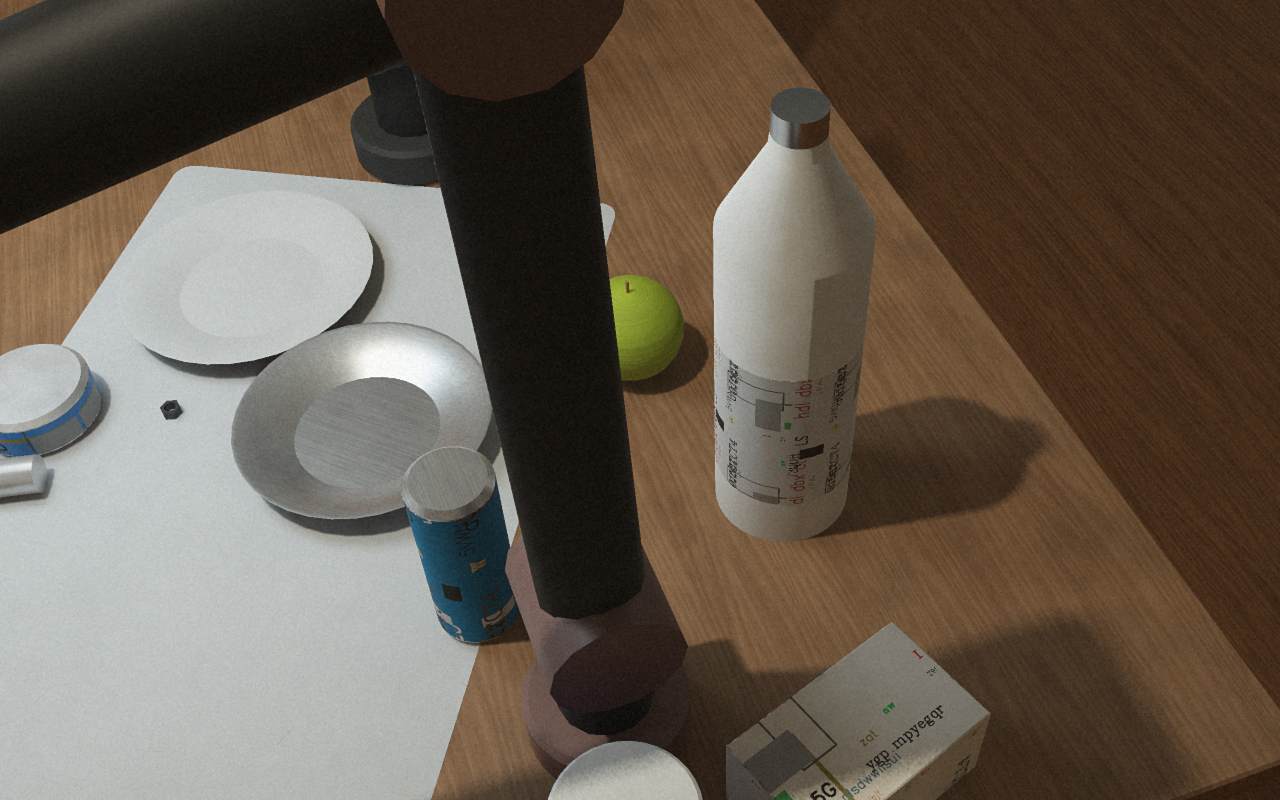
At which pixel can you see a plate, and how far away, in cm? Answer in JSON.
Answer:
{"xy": [356, 417], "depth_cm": 95.6}

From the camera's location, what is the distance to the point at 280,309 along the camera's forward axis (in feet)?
3.391

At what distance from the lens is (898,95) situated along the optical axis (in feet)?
8.073

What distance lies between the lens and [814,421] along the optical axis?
785 millimetres

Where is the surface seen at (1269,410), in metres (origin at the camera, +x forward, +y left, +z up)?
(1.924, -0.903, -0.015)

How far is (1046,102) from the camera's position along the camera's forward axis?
7.959 ft

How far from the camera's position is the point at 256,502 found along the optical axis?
0.914 meters

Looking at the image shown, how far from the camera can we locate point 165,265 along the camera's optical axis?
3.487 feet

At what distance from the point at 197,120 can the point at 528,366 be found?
0.543 ft

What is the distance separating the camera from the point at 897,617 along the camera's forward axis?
830mm

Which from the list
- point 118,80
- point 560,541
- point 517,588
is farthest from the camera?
point 517,588

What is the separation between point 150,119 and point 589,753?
372 millimetres

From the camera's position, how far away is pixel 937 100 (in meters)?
2.445

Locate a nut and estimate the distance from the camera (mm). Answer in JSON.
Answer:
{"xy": [170, 406], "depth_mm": 973}

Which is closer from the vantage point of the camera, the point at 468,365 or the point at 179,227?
the point at 468,365

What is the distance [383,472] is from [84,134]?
21.52 inches

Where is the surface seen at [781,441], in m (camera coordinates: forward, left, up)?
(0.796, -0.084, -0.025)

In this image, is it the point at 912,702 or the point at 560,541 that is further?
the point at 912,702

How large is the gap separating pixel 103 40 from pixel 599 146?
2.598ft
